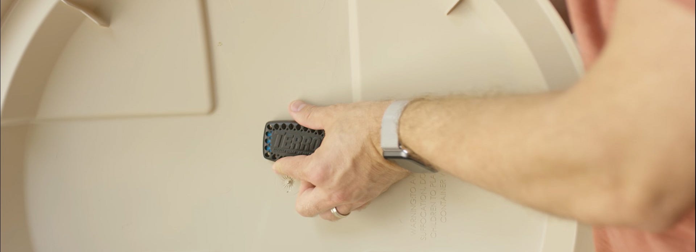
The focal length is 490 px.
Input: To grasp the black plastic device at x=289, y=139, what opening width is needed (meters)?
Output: 0.039 m
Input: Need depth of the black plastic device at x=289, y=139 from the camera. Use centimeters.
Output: 53.7 cm
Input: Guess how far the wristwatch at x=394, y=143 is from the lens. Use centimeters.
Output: 43.8 cm
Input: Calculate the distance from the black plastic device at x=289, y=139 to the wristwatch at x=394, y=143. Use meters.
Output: 0.146 m
